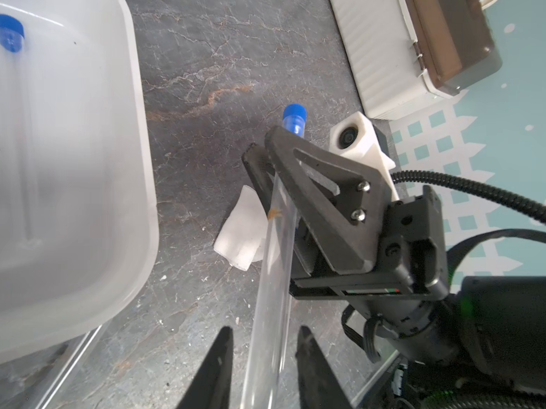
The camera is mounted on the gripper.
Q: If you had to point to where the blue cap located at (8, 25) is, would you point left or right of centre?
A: left
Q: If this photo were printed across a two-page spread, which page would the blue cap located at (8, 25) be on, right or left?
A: left
